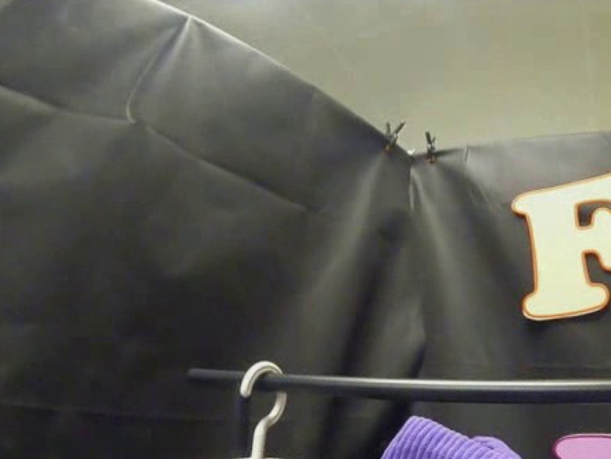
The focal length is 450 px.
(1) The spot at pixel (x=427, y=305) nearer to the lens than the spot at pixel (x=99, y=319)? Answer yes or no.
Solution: no
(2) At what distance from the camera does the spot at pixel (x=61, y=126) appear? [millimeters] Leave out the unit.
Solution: 489
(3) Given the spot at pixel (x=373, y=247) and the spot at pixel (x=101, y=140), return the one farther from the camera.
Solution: spot at pixel (x=373, y=247)
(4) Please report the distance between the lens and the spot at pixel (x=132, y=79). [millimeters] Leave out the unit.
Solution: 595
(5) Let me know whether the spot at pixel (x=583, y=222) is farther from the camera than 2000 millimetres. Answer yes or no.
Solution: no
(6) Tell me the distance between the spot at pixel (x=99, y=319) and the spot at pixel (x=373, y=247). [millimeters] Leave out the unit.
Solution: 635
